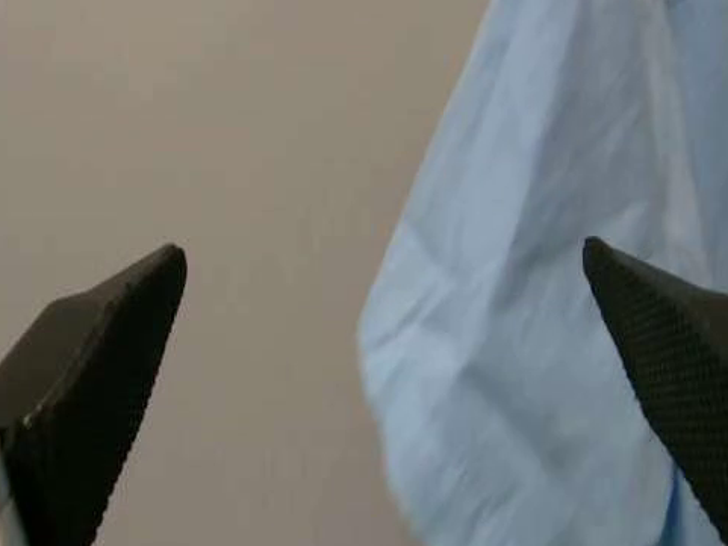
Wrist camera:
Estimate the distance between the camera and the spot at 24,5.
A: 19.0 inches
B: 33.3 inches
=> A
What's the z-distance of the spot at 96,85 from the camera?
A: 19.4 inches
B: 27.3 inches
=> A
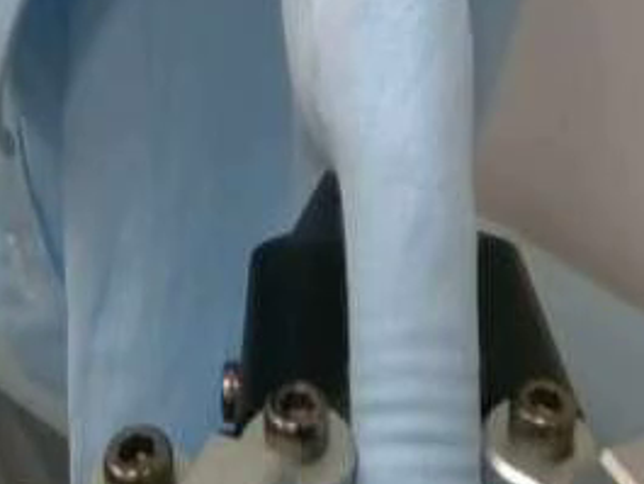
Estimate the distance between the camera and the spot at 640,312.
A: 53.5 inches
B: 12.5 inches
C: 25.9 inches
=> C
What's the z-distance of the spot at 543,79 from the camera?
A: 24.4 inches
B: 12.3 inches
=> A
